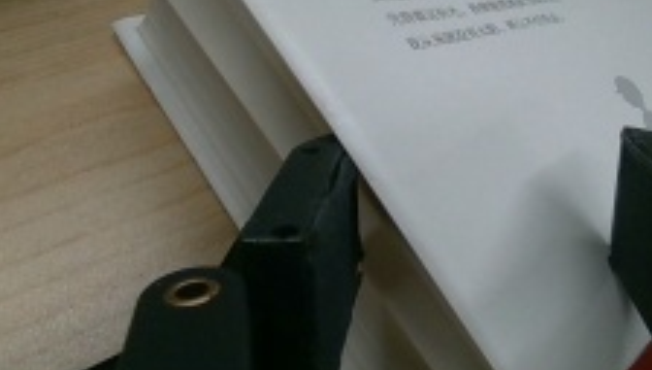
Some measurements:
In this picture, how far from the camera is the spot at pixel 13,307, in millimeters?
135 millimeters
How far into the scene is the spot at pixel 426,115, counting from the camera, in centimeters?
10.0 centimeters
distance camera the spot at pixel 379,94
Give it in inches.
3.9 inches
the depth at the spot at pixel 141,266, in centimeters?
14.4 centimeters
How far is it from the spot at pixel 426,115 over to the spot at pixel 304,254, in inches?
1.5 inches
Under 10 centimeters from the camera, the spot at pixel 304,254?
Yes
